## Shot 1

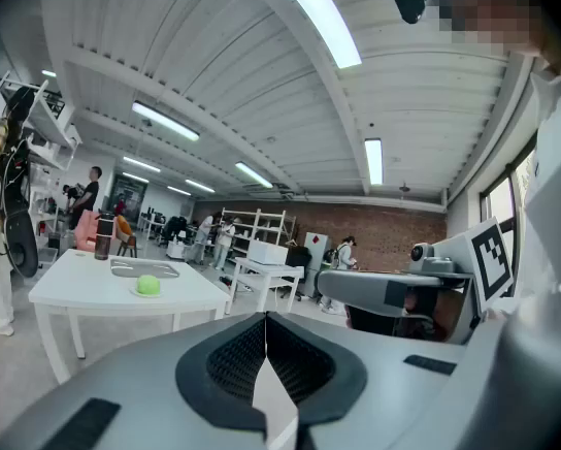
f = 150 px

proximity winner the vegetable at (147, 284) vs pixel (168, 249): The vegetable at (147, 284)
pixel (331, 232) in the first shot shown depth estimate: 4.0 m
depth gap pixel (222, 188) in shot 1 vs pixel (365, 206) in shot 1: 2.0 m
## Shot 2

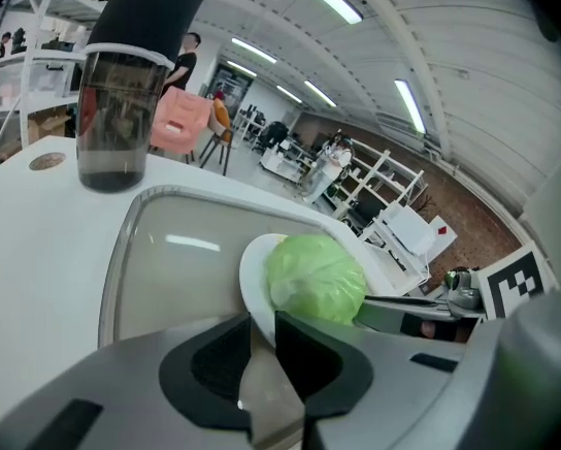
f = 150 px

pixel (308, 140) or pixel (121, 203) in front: Pixel (121, 203)
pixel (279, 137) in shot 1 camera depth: 2.6 m
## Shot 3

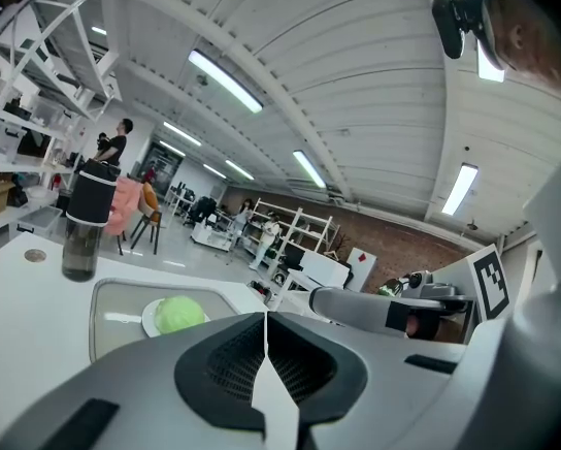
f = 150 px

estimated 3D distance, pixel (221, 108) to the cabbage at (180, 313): 3.7 m
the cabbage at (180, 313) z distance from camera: 0.2 m
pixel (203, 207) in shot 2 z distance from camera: 0.2 m
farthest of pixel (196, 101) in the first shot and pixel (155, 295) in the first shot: Pixel (196, 101) in the first shot
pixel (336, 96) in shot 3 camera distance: 1.7 m
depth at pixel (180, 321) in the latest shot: 0.2 m
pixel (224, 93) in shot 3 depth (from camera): 2.2 m
